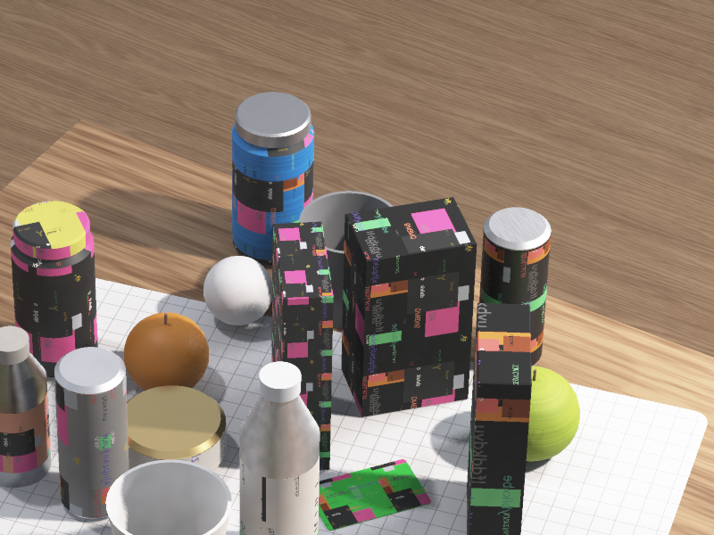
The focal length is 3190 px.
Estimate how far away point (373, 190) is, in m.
3.81
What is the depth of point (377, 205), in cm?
260.9
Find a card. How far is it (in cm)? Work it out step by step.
Location: (369, 494)
Edges: (318, 507), (417, 480)
Size in the image = √((417 − 318)² + (507 − 480)²) = 103 px
Actual size ≈ 8.2 cm
Distance from the camera = focal length × actual size / size in the image = 3190 × 8.2 / 103 = 254.0 cm
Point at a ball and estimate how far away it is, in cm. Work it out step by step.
Location: (237, 290)
Edges: (237, 256), (237, 325)
Size in the image = 325 − 256 = 69 px
Actual size ≈ 5.6 cm
Distance from the camera = focal length × actual size / size in the image = 3190 × 5.6 / 69 = 258.9 cm
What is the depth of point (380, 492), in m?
2.46
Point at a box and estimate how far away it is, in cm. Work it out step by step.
Location: (499, 419)
Edges: (470, 418), (528, 421)
Size in the image = √((528 − 470)² + (421 − 418)²) = 58 px
Actual size ≈ 4.2 cm
Distance from the camera = focal length × actual size / size in the image = 3190 × 4.2 / 58 = 231.0 cm
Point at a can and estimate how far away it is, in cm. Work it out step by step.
Location: (90, 428)
Edges: (57, 434), (126, 431)
Size in the image = √((126 − 57)² + (434 − 431)²) = 69 px
Actual size ≈ 5.2 cm
Distance from the camera = focal length × actual size / size in the image = 3190 × 5.2 / 69 = 240.4 cm
